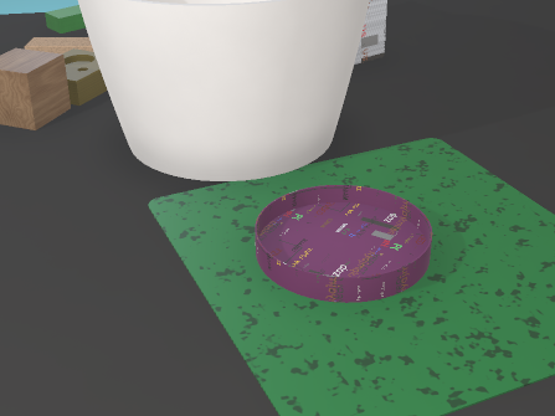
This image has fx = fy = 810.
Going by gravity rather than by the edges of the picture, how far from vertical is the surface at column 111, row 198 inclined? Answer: 90°
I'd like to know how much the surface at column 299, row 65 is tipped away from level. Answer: 79°
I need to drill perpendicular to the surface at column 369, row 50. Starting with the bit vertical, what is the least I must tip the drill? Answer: 90°
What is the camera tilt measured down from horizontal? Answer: 30°
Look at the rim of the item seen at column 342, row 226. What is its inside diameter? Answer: 12.1 cm
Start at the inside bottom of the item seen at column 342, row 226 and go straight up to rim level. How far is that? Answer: 1.5 cm
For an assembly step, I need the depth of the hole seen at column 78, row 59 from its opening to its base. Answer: 0.8 cm
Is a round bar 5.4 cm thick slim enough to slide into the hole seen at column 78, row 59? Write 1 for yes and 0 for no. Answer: 0
